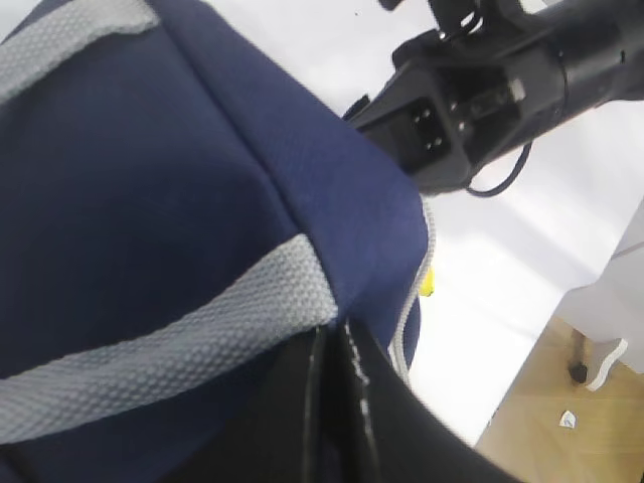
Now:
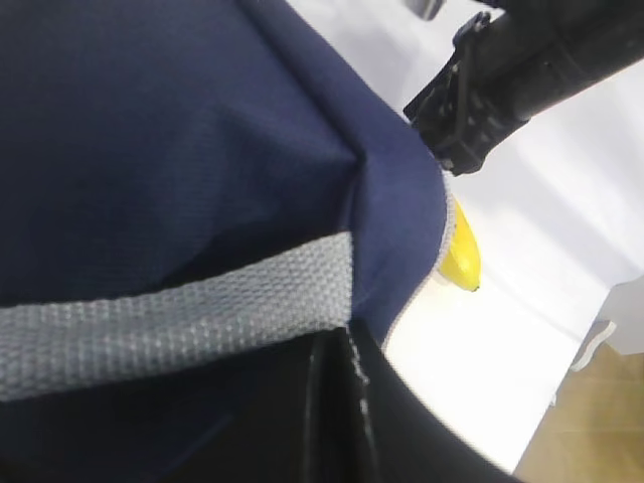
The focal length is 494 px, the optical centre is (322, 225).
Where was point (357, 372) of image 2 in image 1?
on the gripper
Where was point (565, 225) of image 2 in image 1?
[518, 239]
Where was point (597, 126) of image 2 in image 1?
[548, 151]
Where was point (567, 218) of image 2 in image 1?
[520, 233]
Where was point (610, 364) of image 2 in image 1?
[628, 384]
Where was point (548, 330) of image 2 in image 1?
[505, 331]
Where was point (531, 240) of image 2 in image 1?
[487, 254]
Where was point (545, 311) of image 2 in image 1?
[501, 314]
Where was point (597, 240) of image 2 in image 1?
[550, 251]
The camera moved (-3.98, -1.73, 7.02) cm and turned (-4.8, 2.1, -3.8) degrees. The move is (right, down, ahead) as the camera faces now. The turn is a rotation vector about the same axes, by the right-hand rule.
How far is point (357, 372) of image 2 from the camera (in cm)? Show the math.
Match in image 1: it moves with the camera, so can't triangulate
Depth by eye ~ 9.0 cm
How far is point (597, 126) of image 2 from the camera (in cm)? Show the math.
Match in image 1: (548, 151)
Lens distortion: small
Without the rotation = (548, 151) rotated by (4.8, -2.1, 3.8) degrees = (535, 124)
Parallax in x = 535 - 597 = -62 px
Pixels from centre = 535 - 322 = 213 px
Depth = (focal length * move right - pixels from centre * move ahead) / parallax = (494 * (-3.98) - 213 * 7.02) / (-62) = (-1966.12 - 1495.26) / (-62) = -3461.38 / (-62) = 55.8 cm
